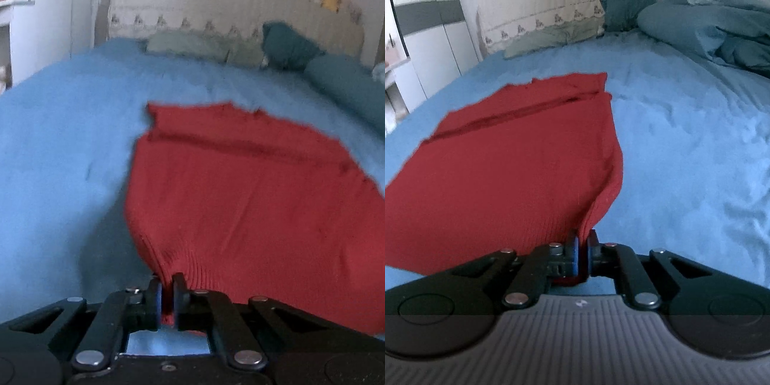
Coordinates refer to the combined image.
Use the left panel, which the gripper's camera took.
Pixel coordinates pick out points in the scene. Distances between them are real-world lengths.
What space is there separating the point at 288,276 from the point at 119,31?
1781mm

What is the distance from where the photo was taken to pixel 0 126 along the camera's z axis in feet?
1.29

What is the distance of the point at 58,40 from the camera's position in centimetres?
112.2

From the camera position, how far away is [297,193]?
362 mm

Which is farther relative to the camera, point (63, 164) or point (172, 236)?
point (63, 164)

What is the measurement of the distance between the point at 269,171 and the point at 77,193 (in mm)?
274

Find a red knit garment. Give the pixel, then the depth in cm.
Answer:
(255, 200), 32.9 cm

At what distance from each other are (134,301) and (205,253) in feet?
0.51

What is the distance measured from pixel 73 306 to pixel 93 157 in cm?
30.1

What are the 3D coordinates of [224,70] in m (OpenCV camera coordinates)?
(0.148, -0.539, 1.085)

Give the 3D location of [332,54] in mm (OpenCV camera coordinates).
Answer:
(748, -744, 1137)

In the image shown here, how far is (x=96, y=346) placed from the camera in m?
0.06

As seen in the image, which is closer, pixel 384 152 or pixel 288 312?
pixel 288 312

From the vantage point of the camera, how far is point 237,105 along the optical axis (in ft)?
2.18

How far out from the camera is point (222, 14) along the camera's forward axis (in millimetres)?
1442

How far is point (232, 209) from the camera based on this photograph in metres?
0.31

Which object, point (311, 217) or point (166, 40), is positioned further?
point (166, 40)

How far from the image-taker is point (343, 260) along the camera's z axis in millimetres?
271
